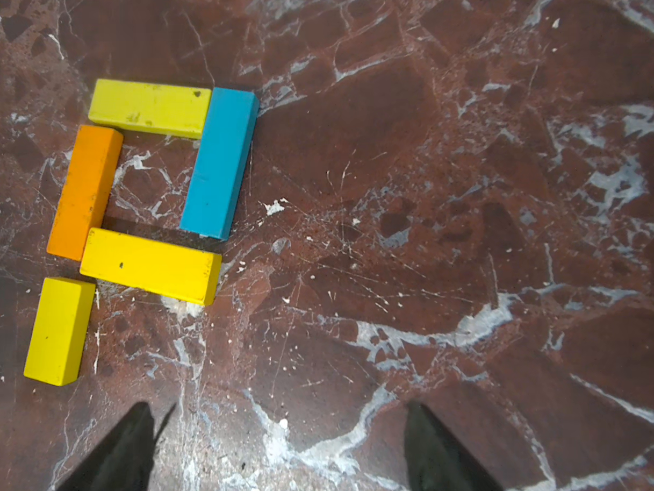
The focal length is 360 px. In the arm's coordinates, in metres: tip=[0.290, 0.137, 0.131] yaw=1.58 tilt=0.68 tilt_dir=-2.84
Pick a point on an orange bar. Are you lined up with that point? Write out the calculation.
Orange bar: pixel (84, 194)
Going straight down, the gripper lands at: (325, 343)
Offset right in the image ≈ -0.161 m
Offset up in the image ≈ 0.087 m
Image right, in the arm's axes = (cos(yaw), sin(yaw)) = (cos(1.58), sin(1.58)) = (-0.009, 1.000)
Image up, in the arm's axes = (-sin(yaw), cos(yaw)) = (-1.000, -0.009)
Move = offset right × image right + offset up × image up = -0.161 × (-0.009, 1.000) + 0.087 × (-1.000, -0.009) = (-0.086, -0.162) m
Target = tip + move = (0.290, 0.137) + (-0.086, -0.162) = (0.204, -0.025) m
Length of the move = √((-0.086)² + (-0.162)²) = 0.183 m
Lined up (within 0.02 m)? 0.183 ≥ 0.02, so no
